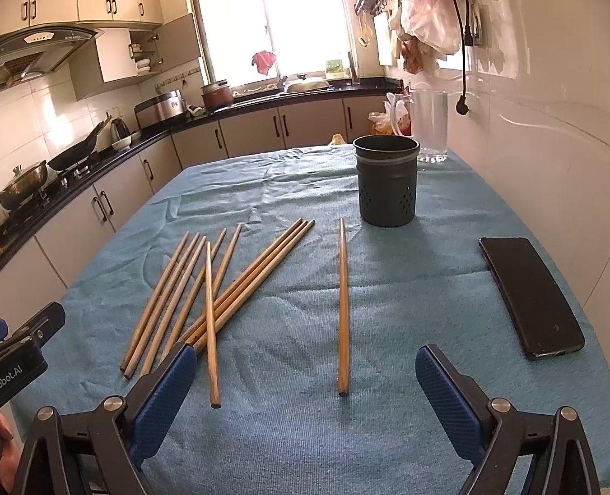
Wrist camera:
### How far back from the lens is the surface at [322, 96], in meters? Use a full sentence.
The range from the camera to the surface at [322, 96] is 1.383 m.

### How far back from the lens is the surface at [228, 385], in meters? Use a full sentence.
The range from the camera to the surface at [228, 385] is 0.189 m.

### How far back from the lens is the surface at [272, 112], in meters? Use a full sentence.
The range from the camera to the surface at [272, 112] is 1.461 m.

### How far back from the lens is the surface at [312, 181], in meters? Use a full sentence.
The range from the camera to the surface at [312, 181] is 0.485 m.

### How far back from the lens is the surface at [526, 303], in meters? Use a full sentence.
The range from the camera to the surface at [526, 303] is 0.192 m.

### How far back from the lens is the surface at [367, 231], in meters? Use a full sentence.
The range from the camera to the surface at [367, 231] is 0.336 m.

